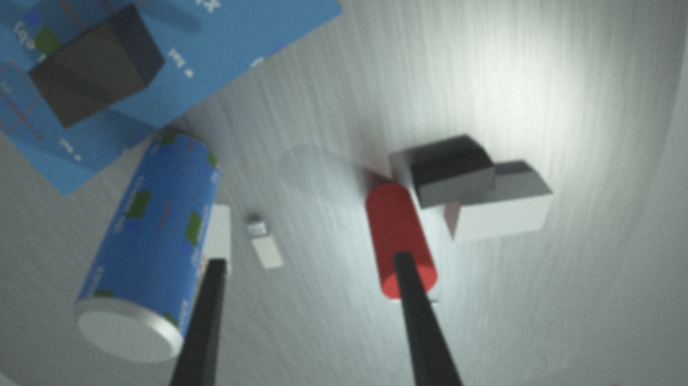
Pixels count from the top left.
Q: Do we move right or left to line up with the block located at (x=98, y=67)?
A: left
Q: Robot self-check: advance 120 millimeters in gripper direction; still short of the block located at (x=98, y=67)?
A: No
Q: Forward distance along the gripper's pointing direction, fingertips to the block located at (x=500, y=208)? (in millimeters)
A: 89
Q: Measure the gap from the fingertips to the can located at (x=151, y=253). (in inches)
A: 2.9
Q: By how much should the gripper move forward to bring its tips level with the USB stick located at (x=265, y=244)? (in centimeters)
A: 10.7
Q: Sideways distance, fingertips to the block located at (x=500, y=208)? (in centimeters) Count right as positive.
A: 13.6
